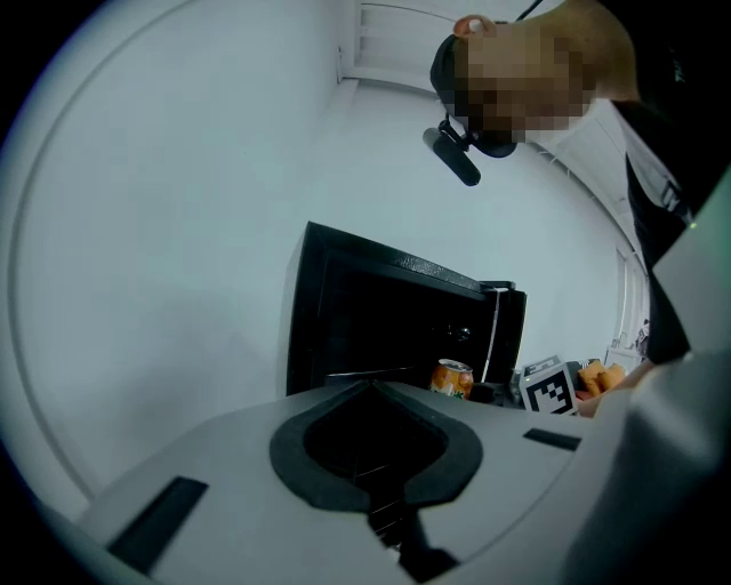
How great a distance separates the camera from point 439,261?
1.04 m

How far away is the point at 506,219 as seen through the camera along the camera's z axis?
107.9 centimetres

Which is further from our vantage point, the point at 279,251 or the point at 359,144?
the point at 359,144

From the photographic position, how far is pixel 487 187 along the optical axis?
1066 millimetres

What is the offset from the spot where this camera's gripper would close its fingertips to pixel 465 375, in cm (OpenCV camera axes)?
(12.8, 6.3, 9.7)

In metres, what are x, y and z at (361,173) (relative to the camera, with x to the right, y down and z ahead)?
(-0.038, -0.774, 0.994)

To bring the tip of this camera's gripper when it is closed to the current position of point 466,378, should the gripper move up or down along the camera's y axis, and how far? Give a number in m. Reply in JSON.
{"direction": "down", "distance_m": 0.067}

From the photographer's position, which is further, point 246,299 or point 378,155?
point 378,155

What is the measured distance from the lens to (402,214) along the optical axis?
1.02 meters

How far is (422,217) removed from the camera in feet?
3.40

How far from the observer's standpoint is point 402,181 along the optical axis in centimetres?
102.4

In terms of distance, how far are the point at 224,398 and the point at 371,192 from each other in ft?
4.31

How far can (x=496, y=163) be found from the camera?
1.07m

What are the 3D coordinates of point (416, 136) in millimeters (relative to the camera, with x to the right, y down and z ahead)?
(377, -1198, 1036)

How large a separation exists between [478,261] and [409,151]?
929 millimetres

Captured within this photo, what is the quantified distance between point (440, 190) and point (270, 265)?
3.813 ft

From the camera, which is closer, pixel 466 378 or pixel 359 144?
pixel 466 378

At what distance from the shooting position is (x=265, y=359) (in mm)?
636

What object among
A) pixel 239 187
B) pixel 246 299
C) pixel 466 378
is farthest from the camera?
pixel 246 299

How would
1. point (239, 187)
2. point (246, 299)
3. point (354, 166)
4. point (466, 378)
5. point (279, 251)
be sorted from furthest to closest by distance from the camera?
point (354, 166), point (279, 251), point (246, 299), point (239, 187), point (466, 378)

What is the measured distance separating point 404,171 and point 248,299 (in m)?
1.20

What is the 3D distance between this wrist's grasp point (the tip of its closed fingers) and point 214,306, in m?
0.70

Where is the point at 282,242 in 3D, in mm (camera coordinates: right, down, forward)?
(-443, -257, 834)

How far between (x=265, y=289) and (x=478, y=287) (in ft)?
2.50

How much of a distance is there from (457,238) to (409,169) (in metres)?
0.58

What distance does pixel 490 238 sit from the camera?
1.07 meters

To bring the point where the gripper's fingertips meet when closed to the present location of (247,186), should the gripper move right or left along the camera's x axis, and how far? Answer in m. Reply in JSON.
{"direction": "left", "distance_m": 0.450}
